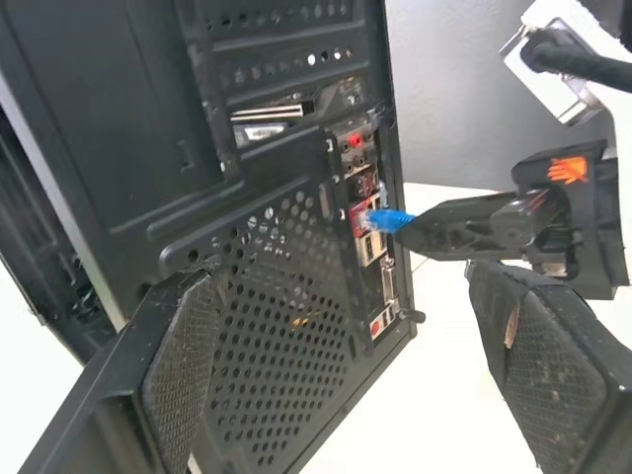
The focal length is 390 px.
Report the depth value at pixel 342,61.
0.21 m
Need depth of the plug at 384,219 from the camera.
0.23 m
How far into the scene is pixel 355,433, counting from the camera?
0.25 m
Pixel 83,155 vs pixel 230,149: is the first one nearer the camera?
yes
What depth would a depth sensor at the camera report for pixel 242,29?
0.16 m
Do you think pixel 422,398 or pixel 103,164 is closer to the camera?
pixel 103,164
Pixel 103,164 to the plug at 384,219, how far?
0.15 m
